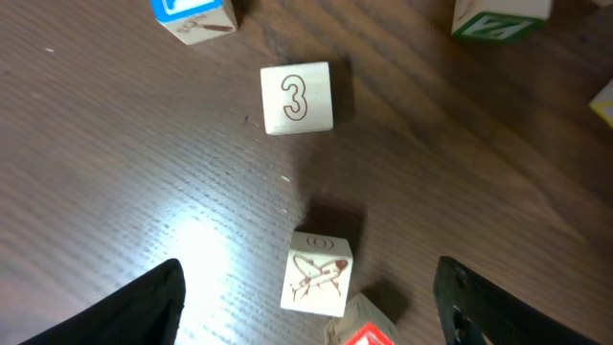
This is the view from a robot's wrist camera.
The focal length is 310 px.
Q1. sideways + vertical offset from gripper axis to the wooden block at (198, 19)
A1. left 0.048 m; up 0.075 m

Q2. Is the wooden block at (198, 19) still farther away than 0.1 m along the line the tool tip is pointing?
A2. no

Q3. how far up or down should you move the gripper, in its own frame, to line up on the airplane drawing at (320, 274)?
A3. down 0.032 m

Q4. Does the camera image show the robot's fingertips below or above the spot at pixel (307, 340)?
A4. above

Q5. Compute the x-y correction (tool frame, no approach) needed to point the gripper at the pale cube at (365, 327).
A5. right 0.029 m; down 0.055 m

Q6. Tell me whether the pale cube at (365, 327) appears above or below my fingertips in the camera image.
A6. below

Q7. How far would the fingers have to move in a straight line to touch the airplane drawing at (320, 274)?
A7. 0.051 m

